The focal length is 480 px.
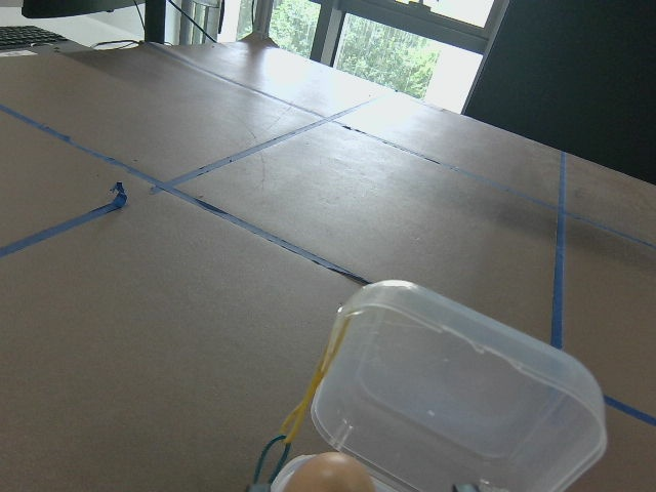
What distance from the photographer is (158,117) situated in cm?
64.0

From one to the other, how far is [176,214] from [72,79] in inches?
15.15

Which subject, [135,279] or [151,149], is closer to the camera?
[135,279]

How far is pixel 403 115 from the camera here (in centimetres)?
97.3

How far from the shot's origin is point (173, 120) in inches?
25.43

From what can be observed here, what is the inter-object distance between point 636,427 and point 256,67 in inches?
36.09

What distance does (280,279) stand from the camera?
1.334 ft

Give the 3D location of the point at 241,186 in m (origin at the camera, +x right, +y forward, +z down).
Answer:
(-0.097, 0.532, -0.070)

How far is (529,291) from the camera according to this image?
496 millimetres

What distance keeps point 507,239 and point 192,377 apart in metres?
0.438

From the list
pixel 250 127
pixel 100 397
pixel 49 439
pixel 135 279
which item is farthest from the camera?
pixel 250 127

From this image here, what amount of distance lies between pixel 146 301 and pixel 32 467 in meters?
0.133

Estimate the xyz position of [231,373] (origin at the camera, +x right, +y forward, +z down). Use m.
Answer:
(-0.063, 0.309, 0.081)

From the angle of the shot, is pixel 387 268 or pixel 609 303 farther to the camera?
pixel 609 303

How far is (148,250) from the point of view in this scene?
1.293 ft

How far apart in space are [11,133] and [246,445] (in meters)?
0.439

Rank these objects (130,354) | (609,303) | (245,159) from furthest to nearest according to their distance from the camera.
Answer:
(245,159)
(609,303)
(130,354)

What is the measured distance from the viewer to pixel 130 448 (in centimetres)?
25.0

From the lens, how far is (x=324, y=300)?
0.396m

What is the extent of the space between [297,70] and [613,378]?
89.7cm

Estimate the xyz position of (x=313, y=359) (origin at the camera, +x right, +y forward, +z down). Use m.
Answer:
(-0.011, 0.338, 0.078)

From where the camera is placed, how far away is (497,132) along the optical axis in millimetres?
1049

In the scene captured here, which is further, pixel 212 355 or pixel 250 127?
pixel 250 127
